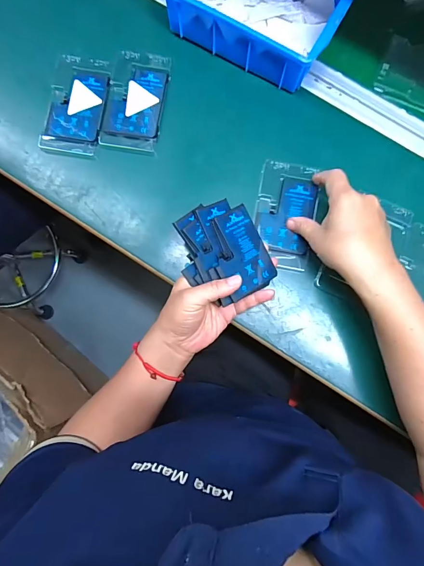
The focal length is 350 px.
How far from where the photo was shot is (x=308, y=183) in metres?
0.425

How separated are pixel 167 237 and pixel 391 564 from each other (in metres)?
0.350

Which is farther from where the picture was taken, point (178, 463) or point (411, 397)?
point (411, 397)

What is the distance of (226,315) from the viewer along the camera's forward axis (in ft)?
1.300

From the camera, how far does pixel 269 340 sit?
41.8 centimetres

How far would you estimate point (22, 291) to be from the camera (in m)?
1.053

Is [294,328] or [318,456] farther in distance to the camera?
[294,328]

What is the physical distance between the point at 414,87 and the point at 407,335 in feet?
1.073

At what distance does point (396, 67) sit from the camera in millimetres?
441

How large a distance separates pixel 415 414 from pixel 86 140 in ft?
1.572

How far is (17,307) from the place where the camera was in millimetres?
1023

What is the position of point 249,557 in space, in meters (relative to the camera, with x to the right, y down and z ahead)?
(0.020, 0.142, 0.181)

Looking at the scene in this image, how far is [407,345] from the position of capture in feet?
1.064

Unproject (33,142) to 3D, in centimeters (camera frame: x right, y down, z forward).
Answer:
(-22.5, -17.7, 43.9)

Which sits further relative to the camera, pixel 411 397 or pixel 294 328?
pixel 294 328

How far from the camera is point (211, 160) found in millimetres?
437

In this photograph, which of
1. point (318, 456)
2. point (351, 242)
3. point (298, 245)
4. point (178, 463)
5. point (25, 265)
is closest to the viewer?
point (178, 463)

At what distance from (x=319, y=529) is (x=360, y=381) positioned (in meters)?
0.218

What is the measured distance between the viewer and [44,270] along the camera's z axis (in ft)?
3.532

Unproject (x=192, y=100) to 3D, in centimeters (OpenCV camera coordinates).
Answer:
(-2.5, -23.2, 44.4)

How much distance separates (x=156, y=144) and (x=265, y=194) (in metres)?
0.152

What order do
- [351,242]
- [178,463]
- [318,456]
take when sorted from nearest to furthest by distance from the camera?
[178,463] → [318,456] → [351,242]
